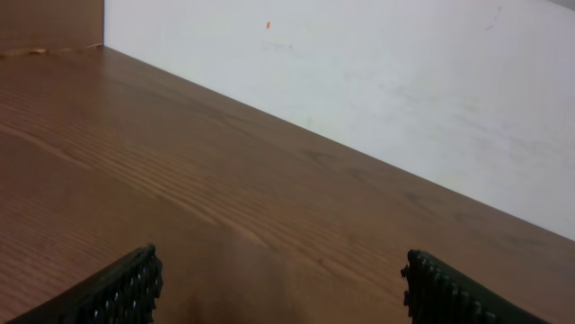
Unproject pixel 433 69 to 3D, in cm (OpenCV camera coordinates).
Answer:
(26.9, -17.4, 54.2)

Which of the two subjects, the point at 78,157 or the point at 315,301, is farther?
the point at 78,157

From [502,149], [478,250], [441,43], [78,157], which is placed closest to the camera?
[78,157]

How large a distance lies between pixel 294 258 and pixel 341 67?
1.333ft

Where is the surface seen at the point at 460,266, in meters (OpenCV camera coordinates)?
(0.240, 0.146, 0.407)

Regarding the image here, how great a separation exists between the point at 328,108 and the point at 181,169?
0.351 metres

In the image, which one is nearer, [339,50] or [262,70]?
[339,50]

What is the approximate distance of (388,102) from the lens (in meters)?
0.586

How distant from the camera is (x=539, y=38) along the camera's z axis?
48.3cm

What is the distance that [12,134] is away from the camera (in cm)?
33.9

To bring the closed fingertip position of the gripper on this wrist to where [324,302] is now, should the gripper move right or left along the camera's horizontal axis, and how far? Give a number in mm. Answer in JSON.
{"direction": "right", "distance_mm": 36}

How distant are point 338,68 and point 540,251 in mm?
498

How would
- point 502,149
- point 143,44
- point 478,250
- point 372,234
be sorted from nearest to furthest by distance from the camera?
point 372,234
point 478,250
point 502,149
point 143,44

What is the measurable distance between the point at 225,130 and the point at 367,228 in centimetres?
28.4

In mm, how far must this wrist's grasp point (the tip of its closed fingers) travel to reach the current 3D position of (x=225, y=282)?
202

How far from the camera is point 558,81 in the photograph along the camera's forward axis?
0.502 metres

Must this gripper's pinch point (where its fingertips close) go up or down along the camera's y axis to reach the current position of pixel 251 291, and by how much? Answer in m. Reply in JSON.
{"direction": "down", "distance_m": 0.087}

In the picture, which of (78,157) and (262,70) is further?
(262,70)

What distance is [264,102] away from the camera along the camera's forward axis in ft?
2.151

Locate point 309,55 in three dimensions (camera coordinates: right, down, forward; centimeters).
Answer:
(4.0, -21.7, 58.9)

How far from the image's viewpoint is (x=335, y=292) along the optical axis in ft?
0.995

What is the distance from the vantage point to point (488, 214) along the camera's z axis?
0.572 meters

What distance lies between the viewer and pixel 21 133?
0.345m

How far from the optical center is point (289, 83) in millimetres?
623

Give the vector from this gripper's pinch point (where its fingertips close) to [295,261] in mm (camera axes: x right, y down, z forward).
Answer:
(7, 74, 225)

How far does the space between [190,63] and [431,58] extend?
0.504 meters
